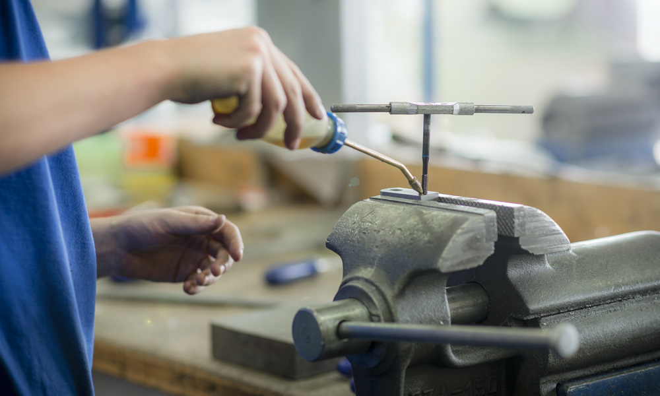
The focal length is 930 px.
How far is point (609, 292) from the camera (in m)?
0.812
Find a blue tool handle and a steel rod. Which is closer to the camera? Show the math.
Blue tool handle: pixel (291, 272), depth ≈ 142.6 cm
Steel rod: pixel (468, 335), depth ≈ 64.2 cm
Depths: 64.2 < 142.6
Answer: steel rod
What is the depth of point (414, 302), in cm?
74.2
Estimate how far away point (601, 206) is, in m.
1.369
